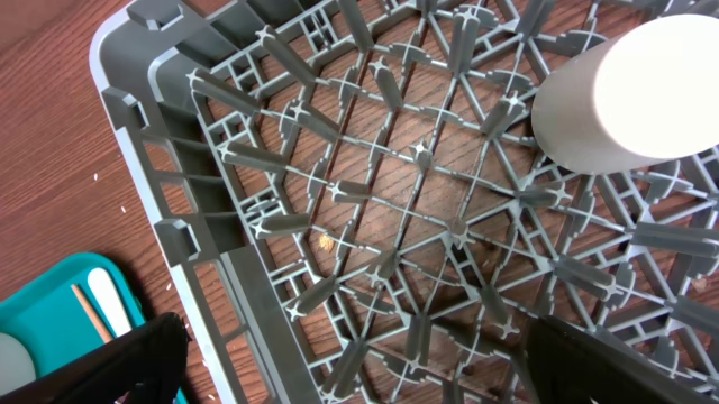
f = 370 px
What 3D move, in the hand's own frame, puts the fingertips on the white cup? Reply in plain English. -> 11.7 cm to the right, 4.2 cm up and 9.0 cm forward, gripper frame.
